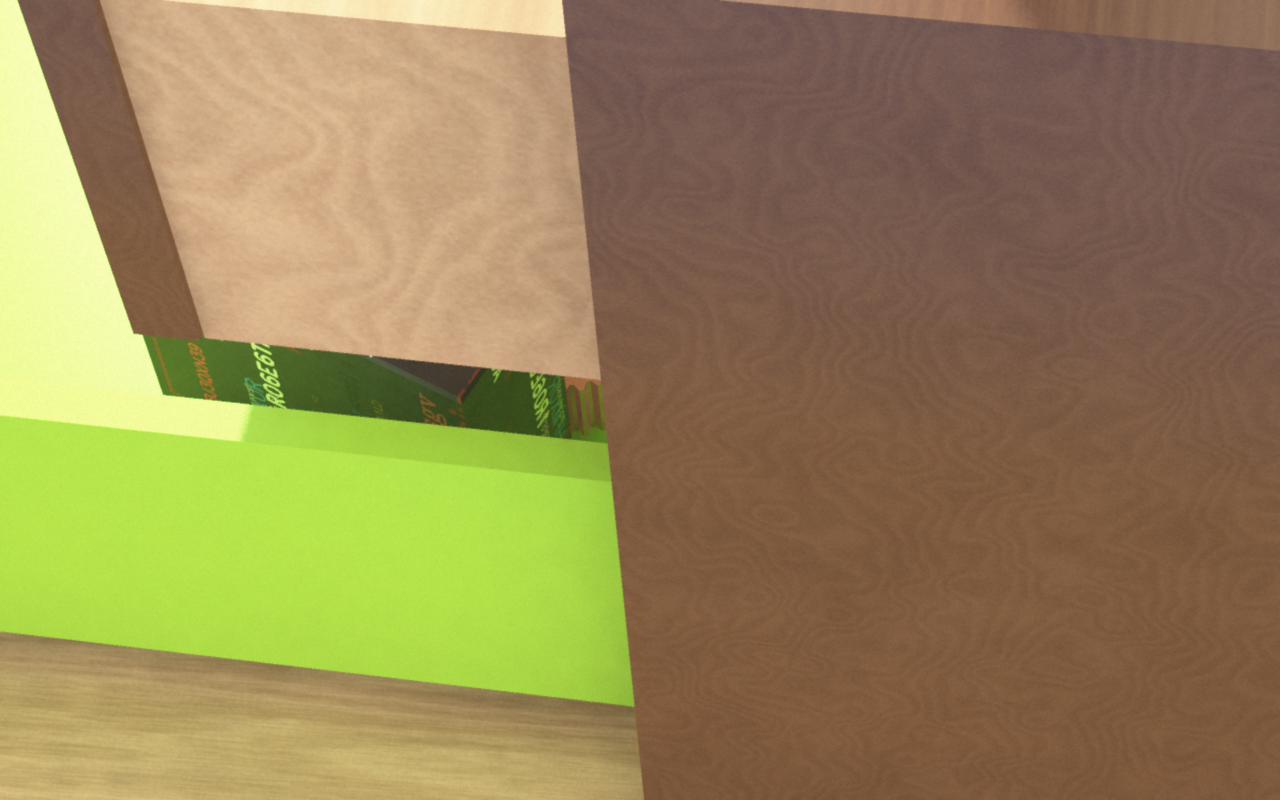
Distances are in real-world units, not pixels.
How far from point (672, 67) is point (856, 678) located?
179mm

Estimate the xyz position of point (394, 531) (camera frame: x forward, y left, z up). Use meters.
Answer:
(0.562, 0.047, -0.025)

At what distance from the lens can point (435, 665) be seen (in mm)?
610

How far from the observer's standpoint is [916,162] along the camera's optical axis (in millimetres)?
404

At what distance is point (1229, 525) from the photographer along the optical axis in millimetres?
475

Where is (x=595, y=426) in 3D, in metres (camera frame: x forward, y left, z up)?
(0.645, 0.010, -0.006)

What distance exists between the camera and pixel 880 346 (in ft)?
1.461

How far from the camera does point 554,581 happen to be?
0.570 metres

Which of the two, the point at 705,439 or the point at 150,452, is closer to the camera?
the point at 705,439

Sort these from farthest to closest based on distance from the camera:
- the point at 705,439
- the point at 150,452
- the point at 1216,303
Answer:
1. the point at 150,452
2. the point at 705,439
3. the point at 1216,303

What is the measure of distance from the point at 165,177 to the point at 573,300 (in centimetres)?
6.9

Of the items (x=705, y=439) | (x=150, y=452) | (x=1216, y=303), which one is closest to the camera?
(x=1216, y=303)

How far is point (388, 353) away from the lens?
1.662ft

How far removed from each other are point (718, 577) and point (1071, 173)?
0.454 ft

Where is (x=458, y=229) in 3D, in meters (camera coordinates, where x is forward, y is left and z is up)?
(0.471, 0.029, 0.027)

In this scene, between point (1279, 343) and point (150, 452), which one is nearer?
point (1279, 343)

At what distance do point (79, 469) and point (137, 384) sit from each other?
3.85 inches

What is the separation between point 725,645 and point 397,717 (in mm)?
113

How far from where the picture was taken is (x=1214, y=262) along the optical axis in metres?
0.414

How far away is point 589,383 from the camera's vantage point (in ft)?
2.066

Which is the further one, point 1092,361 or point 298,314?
point 298,314

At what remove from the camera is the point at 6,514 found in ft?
1.905

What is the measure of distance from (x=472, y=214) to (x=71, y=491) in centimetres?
14.0
